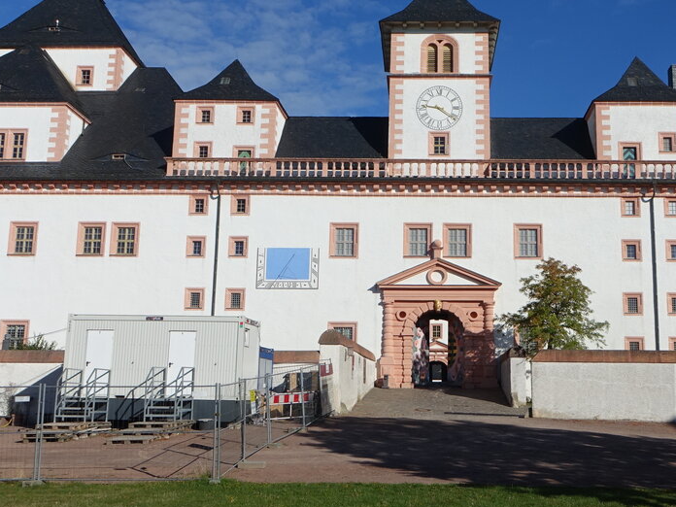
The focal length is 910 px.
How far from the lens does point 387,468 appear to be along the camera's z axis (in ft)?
50.8

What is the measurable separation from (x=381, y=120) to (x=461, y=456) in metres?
27.7

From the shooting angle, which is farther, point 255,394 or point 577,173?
point 577,173

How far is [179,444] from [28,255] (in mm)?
20782

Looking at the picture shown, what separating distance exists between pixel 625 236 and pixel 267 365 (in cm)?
1716

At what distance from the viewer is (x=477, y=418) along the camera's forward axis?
80.6ft

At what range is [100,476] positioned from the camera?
15.0 metres

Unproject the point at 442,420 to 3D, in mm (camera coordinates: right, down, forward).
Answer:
(2777, 4415, 24057)

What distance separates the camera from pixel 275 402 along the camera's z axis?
21.4 m

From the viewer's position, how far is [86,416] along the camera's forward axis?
23.0 meters

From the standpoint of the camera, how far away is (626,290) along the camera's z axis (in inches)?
1402

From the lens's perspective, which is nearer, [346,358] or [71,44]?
[346,358]

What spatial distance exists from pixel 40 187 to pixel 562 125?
76.4 ft

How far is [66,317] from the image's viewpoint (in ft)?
123

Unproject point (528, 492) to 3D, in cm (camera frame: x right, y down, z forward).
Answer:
(270, 338, 1274)

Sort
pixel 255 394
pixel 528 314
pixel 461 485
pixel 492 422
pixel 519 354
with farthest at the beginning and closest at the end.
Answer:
pixel 528 314 → pixel 519 354 → pixel 492 422 → pixel 255 394 → pixel 461 485

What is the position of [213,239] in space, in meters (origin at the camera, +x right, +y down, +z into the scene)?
(-5.06, -0.59, 37.78)

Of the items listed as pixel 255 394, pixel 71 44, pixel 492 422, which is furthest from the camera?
pixel 71 44

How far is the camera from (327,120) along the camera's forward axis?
42.9 metres

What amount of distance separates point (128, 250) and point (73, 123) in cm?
731

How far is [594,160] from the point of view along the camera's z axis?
3731 centimetres

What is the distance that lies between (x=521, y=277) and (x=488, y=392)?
5.69 metres

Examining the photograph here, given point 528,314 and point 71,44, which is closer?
point 528,314
